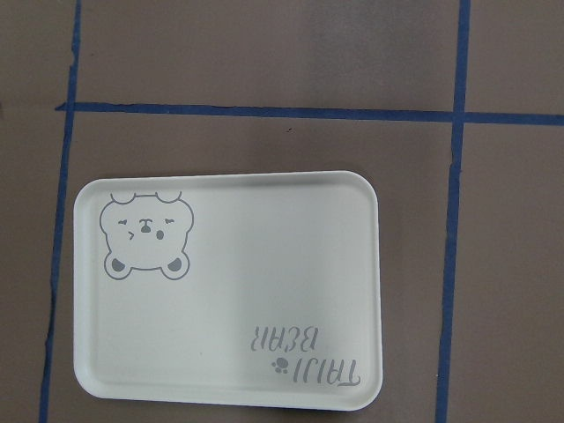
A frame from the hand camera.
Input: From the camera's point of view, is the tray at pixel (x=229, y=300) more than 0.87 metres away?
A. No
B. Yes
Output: A. No
